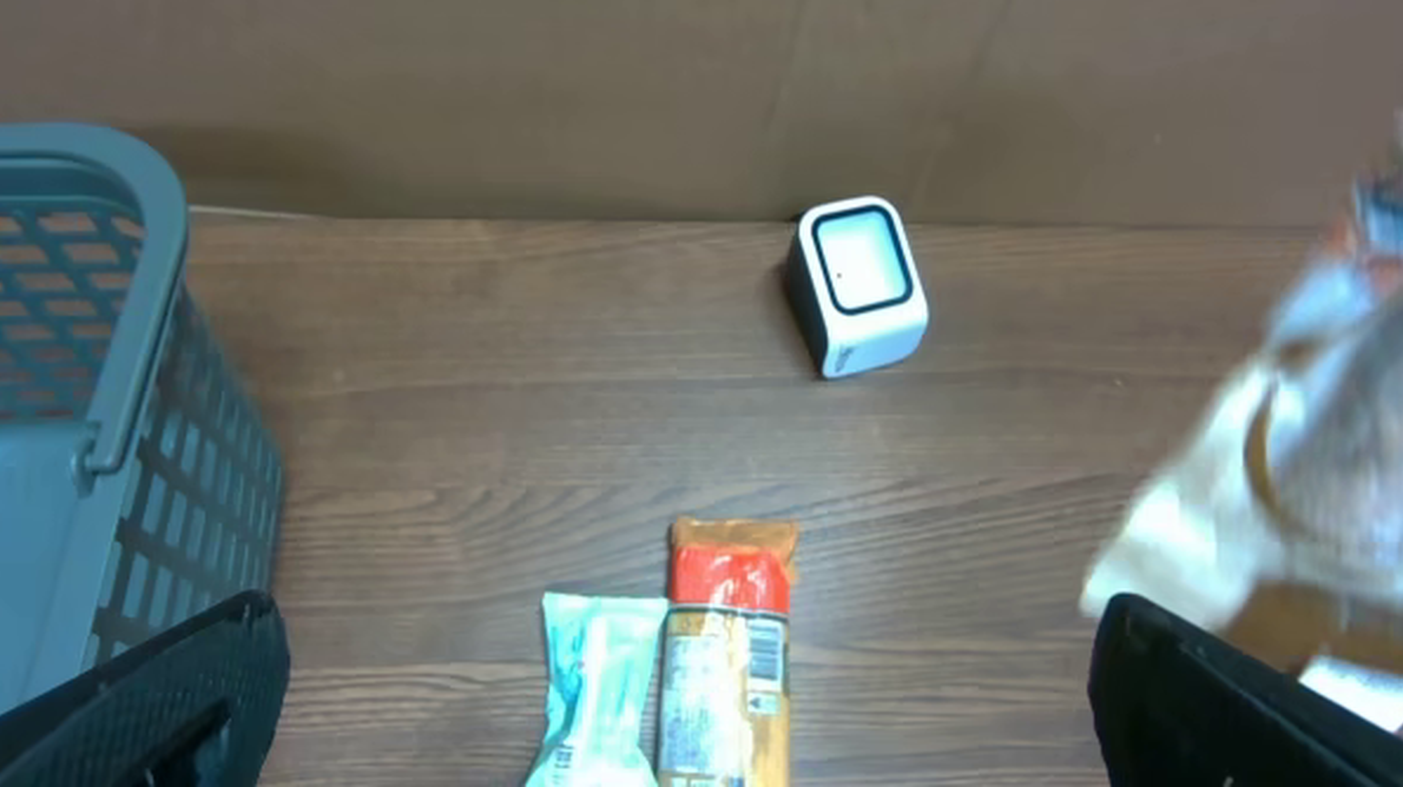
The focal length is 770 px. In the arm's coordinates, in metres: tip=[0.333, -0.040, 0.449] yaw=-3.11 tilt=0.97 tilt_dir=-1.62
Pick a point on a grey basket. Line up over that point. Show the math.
Grey basket: pixel (102, 477)
Going straight down, the gripper lands at: (597, 762)
Offset right in the image ≈ -0.204 m
Offset up in the image ≈ 0.089 m
Image right, in the arm's axes = (cos(yaw), sin(yaw)) = (cos(-3.11), sin(-3.11)) = (-1.000, -0.032)
Image up, in the arm's axes = (-sin(yaw), cos(yaw)) = (0.032, -1.000)
Move = offset right × image right + offset up × image up = -0.204 × (-1.000, -0.032) + 0.089 × (0.032, -1.000) = (0.207, -0.082) m
Target = tip + move = (0.333, -0.040) + (0.207, -0.082) = (0.540, -0.122) m
Distance to move = √(0.207² + (-0.082)²) = 0.223 m
Lined up already (within 0.02 m)? 0.223 ≥ 0.02, so no
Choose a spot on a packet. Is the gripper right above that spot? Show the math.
Packet: pixel (727, 689)
Going straight down, the gripper lands at: (597, 762)
Offset right in the image ≈ 0.082 m
Offset up in the image ≈ 0.042 m
Image right, in the arm's axes = (cos(yaw), sin(yaw)) = (cos(-3.11), sin(-3.11)) = (-1.000, -0.032)
Image up, in the arm's axes = (-sin(yaw), cos(yaw)) = (0.032, -1.000)
Move = offset right × image right + offset up × image up = 0.082 × (-1.000, -0.032) + 0.042 × (0.032, -1.000) = (-0.081, -0.045) m
Target = tip + move = (0.333, -0.040) + (-0.081, -0.045) = (0.252, -0.085) m
Distance to move = √((-0.081)² + (-0.045)²) = 0.093 m
Lined up (within 0.02 m)? 0.093 ≥ 0.02, so no
